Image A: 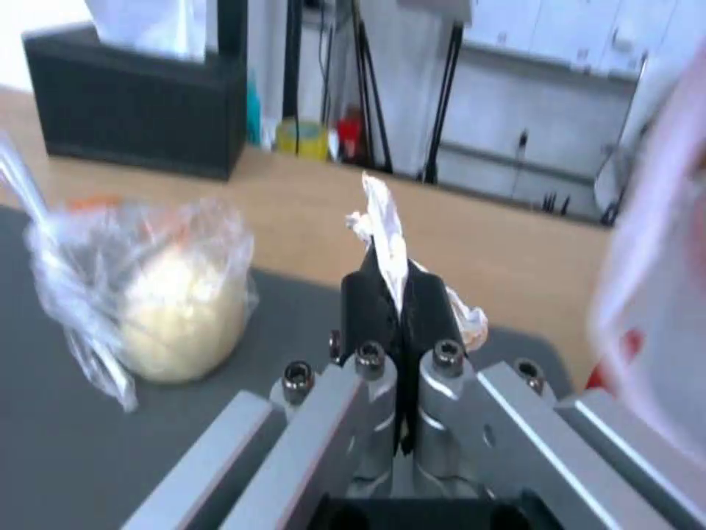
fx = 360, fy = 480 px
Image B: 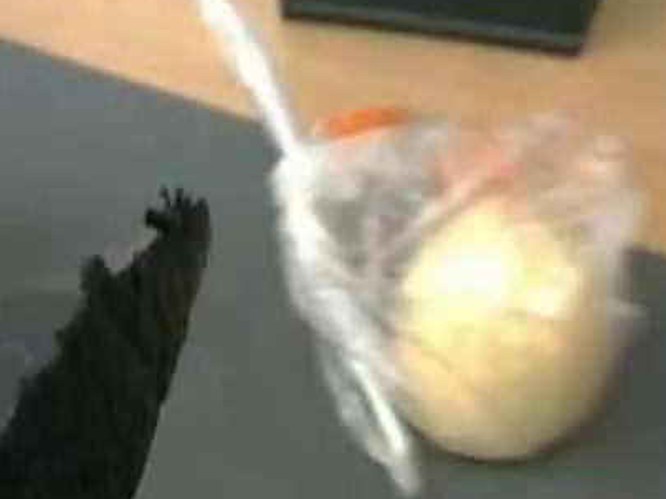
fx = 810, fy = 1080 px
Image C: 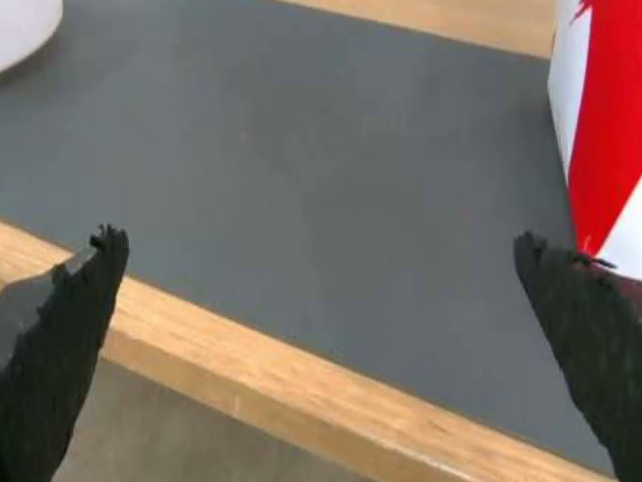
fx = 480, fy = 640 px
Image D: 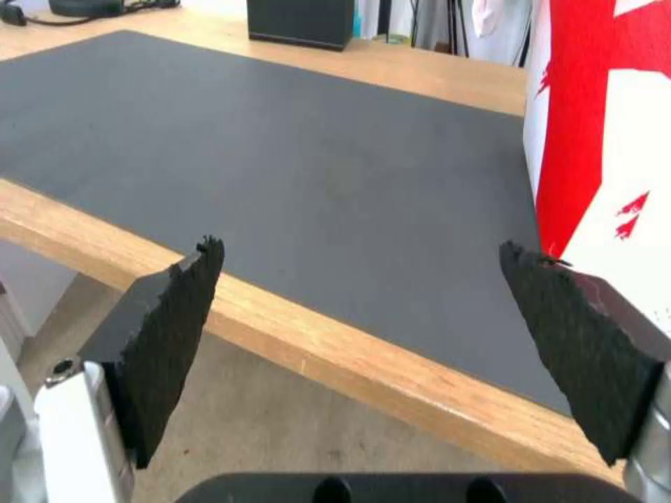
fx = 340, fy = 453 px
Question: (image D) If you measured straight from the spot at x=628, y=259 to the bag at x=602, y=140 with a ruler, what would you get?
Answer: My estimate is 5.8 cm.

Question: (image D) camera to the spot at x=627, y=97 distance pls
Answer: About 19.5 cm.

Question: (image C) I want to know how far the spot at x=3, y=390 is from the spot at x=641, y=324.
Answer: Close to 11.2 cm.

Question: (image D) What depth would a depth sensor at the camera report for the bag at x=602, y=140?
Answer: Estimated at 21.1 cm.

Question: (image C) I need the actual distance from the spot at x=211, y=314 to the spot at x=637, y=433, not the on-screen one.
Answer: Looks like 19.0 cm.

